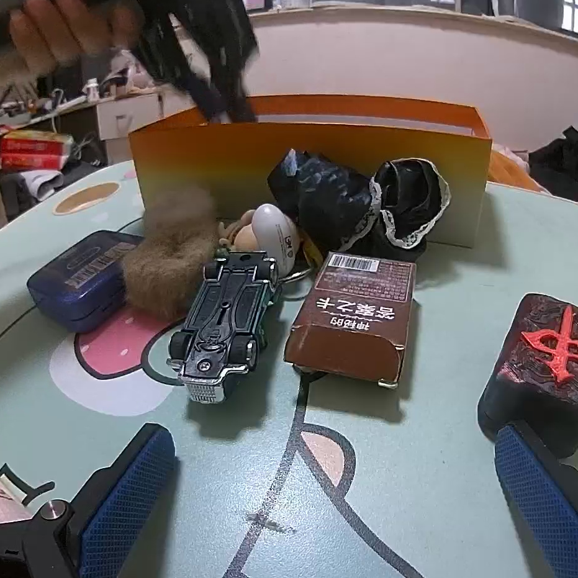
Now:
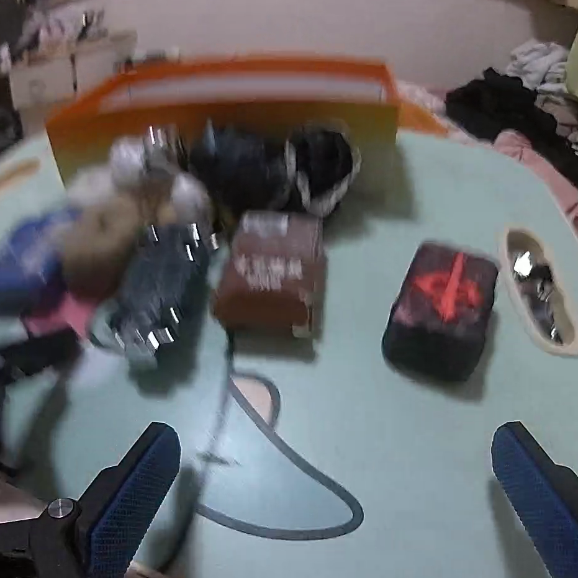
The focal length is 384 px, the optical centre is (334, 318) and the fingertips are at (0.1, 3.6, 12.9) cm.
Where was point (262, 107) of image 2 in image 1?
[349, 135]
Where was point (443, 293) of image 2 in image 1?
[554, 351]
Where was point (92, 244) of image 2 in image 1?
[160, 264]
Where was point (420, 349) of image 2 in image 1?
[525, 415]
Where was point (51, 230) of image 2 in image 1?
[120, 249]
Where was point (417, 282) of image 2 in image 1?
[525, 336]
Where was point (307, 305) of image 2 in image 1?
[398, 352]
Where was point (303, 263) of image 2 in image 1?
[394, 305]
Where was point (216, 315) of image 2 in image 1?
[291, 356]
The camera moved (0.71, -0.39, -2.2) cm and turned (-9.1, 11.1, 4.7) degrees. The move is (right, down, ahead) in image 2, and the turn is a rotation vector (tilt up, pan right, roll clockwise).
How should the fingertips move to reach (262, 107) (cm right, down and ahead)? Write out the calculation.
In image 1: (349, 135)
Lens distortion: too large to triangulate
Depth by eye ≈ 19.1 cm
Right of the camera ≈ -4.0 cm
Down from the camera ≈ -12.0 cm
Offset = (right, down, depth) − fingertips = (-4.0, -12.0, 19.1) − (0.1, 3.6, 12.9) = (-4.1, -15.6, 6.2) cm
Between the fingers? no
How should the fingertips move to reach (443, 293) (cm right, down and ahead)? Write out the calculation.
In image 1: (554, 351)
Lens distortion: too large to triangulate
Depth by eye ≈ 14.8 cm
Right of the camera ≈ 4.4 cm
Down from the camera ≈ -1.0 cm
Offset = (right, down, depth) − fingertips = (4.4, -1.0, 14.8) − (0.1, 3.6, 12.9) = (4.3, -4.6, 1.9) cm
Between the fingers? no
